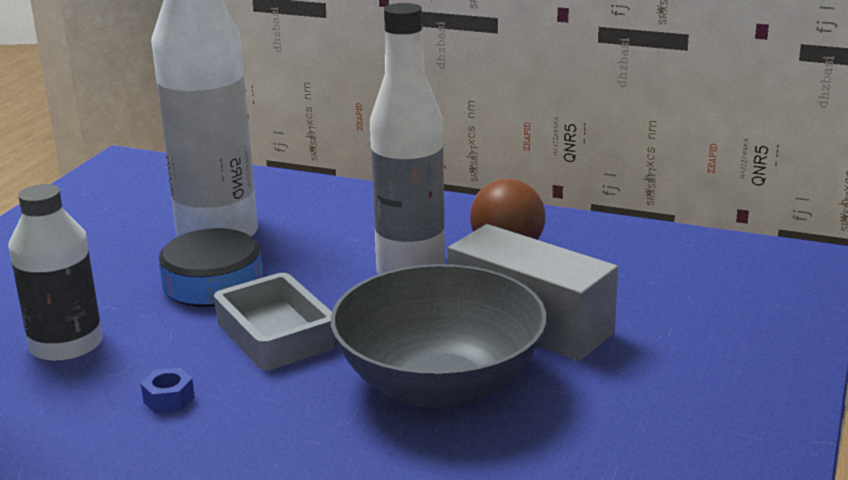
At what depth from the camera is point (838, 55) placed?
1.280 meters

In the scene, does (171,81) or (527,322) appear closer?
(527,322)

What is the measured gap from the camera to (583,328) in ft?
2.986

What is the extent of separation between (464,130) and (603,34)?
21.4 centimetres

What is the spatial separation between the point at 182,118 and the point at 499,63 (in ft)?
1.596

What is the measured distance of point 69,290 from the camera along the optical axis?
918 mm

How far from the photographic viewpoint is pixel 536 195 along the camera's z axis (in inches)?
41.66

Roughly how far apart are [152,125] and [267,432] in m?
2.484

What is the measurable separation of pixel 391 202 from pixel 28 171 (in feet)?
8.818

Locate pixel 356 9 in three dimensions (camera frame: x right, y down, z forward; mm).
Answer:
(-81, -276, 1460)

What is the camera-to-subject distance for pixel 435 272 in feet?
3.098

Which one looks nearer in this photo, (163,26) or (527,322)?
(527,322)

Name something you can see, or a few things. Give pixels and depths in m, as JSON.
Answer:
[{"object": "bottle", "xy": [407, 151], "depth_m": 0.981}, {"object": "can", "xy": [208, 264], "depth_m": 1.000}]

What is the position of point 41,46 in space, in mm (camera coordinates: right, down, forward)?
(-898, -454, 2861)

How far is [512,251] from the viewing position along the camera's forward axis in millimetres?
953

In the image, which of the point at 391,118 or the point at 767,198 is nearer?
the point at 391,118

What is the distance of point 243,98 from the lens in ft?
3.524

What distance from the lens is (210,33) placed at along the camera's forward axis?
1026 millimetres
